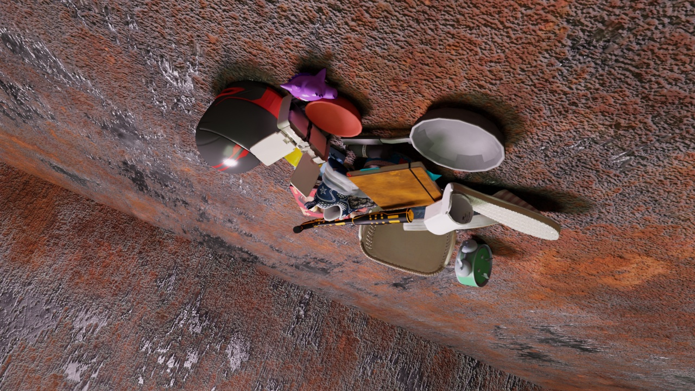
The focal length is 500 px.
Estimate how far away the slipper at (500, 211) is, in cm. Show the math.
Edge pixels: (453, 190), (559, 235)
Actual span across the view ≈ 25.7 cm
Span in the image = √((559 − 453)² + (235 − 190)²) = 115 px
Depth = focal length × actual span ÷ span in the image = 500 × 25.7 ÷ 115 = 111.7 cm
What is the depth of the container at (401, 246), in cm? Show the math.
Edge pixels: (358, 235), (452, 252)
Actual span across the view ≈ 25.8 cm
Span in the image = √((452 − 358)² + (252 − 235)²) = 96 px
Depth = focal length × actual span ÷ span in the image = 500 × 25.8 ÷ 96 = 134.4 cm
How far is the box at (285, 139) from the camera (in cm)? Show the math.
Edge pixels: (255, 144), (312, 188)
Actual span across the view ≈ 15.0 cm
Span in the image = √((312 − 255)² + (188 − 144)²) = 72 px
Depth = focal length × actual span ÷ span in the image = 500 × 15.0 ÷ 72 = 104.2 cm
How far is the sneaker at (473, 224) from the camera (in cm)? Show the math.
Edge pixels: (404, 223), (496, 222)
Actual span across the view ≈ 22.7 cm
Span in the image = √((496 − 404)² + (223 − 222)²) = 92 px
Depth = focal length × actual span ÷ span in the image = 500 × 22.7 ÷ 92 = 123.4 cm
